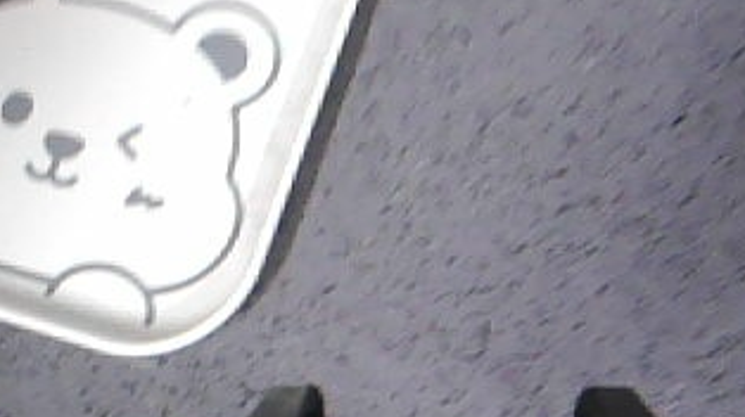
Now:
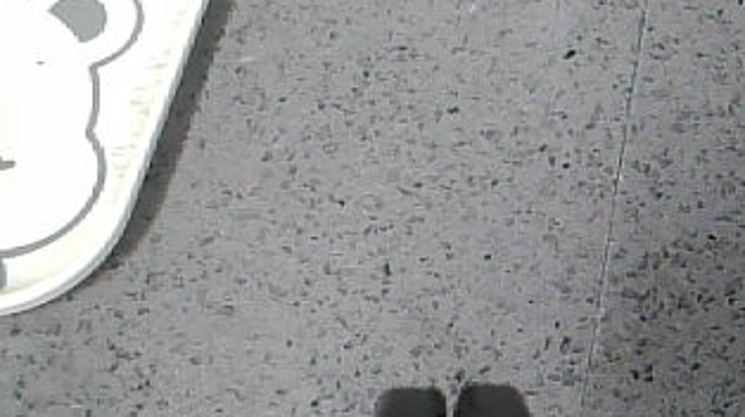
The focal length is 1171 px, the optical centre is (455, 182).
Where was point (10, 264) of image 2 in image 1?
[158, 301]
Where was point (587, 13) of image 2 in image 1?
[700, 76]
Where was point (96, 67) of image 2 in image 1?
[237, 108]
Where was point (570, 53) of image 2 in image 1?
[678, 119]
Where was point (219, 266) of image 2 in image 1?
[337, 315]
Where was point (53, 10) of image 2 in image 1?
[200, 45]
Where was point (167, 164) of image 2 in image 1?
[295, 210]
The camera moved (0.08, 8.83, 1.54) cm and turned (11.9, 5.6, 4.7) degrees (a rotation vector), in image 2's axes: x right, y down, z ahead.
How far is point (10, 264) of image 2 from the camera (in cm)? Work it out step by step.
Same point in image 1: (158, 301)
Lens distortion: small
Without the rotation = (158, 301) rotated by (-11.9, -5.6, -4.7) degrees = (37, 595)
Shift in y = 595 - 264 = 331 px
Pixels from centre = 595 - 182 = 413 px
Depth = (focal length * move down - pixels from centre * move ahead) / shift = (1171 * 8.83 - 413 * 1.54) / 331 = (10339.93 - 636.02) / 331 = 9703.91 / 331 = 29.3 cm
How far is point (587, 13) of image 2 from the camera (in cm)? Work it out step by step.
Same point in image 1: (700, 76)
Lens distortion: small
Without the rotation = (700, 76) rotated by (-11.9, -5.6, -4.7) degrees = (583, 305)
Shift in y = 305 - 13 = 292 px
Pixels from centre = 305 - 182 = 123 px
Depth = (focal length * move down - pixels from centre * move ahead) / shift = (1171 * 8.83 - 123 * 1.54) / 292 = (10339.93 - 189.42) / 292 = 10150.51 / 292 = 34.8 cm
